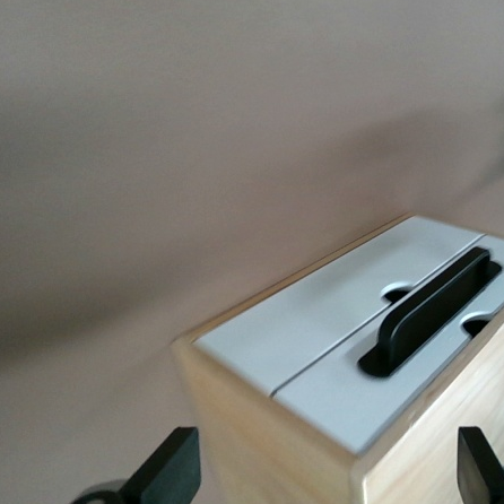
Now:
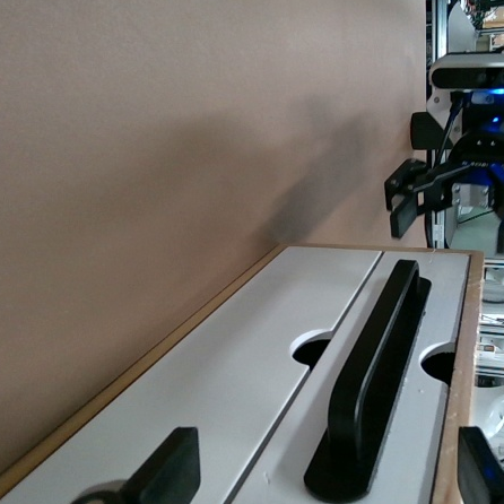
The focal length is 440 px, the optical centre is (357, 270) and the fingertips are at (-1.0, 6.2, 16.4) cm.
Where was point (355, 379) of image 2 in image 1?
[400, 315]
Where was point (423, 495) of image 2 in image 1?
[418, 389]
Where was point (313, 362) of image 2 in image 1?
[393, 302]
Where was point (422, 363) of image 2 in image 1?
[464, 322]
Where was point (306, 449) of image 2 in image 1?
[366, 348]
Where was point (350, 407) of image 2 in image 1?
[390, 330]
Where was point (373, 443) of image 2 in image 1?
[403, 356]
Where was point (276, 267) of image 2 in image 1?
[397, 230]
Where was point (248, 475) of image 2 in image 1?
[331, 351]
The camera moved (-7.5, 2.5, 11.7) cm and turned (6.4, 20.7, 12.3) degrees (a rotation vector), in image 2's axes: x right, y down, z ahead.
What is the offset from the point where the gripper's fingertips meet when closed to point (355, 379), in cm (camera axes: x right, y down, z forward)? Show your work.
Same point in image 1: (400, 315)
Lens distortion: small
Without the rotation = (400, 315) rotated by (-6.4, -20.7, -12.3) degrees = (253, 374)
Shift in x = 253 − 355 = -102 px
Pixels from centre = 253 − 357 = -104 px
Depth = (focal length × move right − pixels from centre × move ahead) / shift = (440 × (-7.5) − (-104) × 11.7) / (-102) = (-3300 − (-1216.8)) / (-102) = -2083.2 / (-102) = 20.4 cm
Right of the camera = (x − centre x) × depth / focal length = (355 − 357) × 20.4 / 440 = -0.1 cm
Down from the camera = (y − centre y) × depth / focal length = (379 − 270) × 20.4 / 440 = 5.1 cm
Offset = (right, down, depth) − fingertips = (-0.1, 5.1, 20.4) − (-1.0, 6.2, 16.4) = (0.9, -1.1, 4.0) cm
Between the fingers? no
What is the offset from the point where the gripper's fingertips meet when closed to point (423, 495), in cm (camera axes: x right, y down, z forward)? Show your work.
Same point in image 1: (418, 389)
Lens distortion: small
Without the rotation = (418, 389) rotated by (-6.4, -20.7, -12.3) degrees = (288, 445)
Shift in x = 288 − 423 = -135 px
Pixels from centre = 288 − 357 = -69 px
Depth = (focal length × move right − pixels from centre × move ahead) / shift = (440 × (-7.5) − (-69) × 11.7) / (-135) = (-3300 − (-807.3)) / (-135) = -2492.7 / (-135) = 18.5 cm
Right of the camera = (x − centre x) × depth / focal length = (423 − 357) × 18.5 / 440 = 2.8 cm
Down from the camera = (y − centre y) × depth / focal length = (495 − 270) × 18.5 / 440 = 9.5 cm
Offset = (right, down, depth) − fingertips = (2.8, 9.5, 18.5) − (-1.0, 6.2, 16.4) = (3.8, 3.3, 2.1) cm
Between the fingers? no
